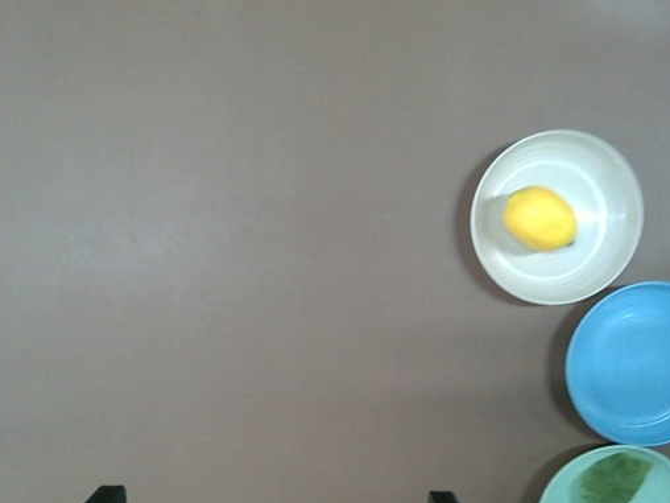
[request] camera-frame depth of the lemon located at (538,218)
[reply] 21.5 in
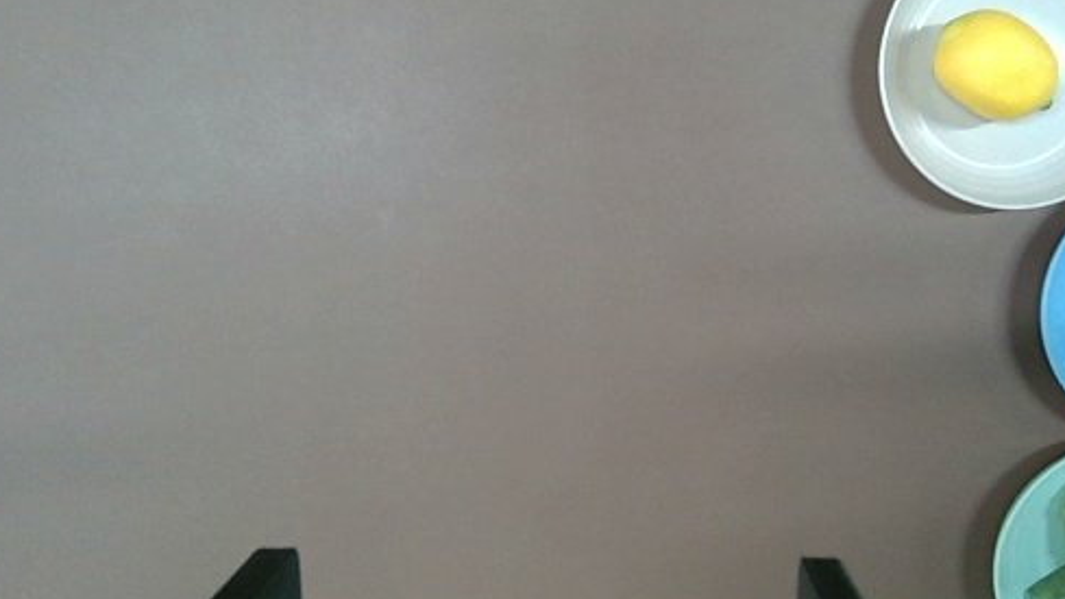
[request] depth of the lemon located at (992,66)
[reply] 21.0 in
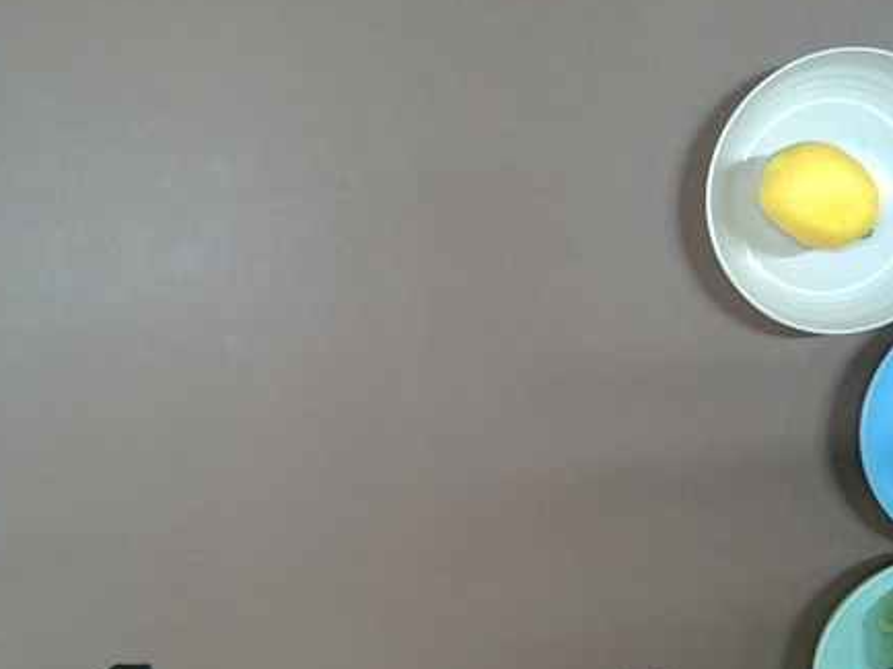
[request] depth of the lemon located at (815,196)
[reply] 20.6 in
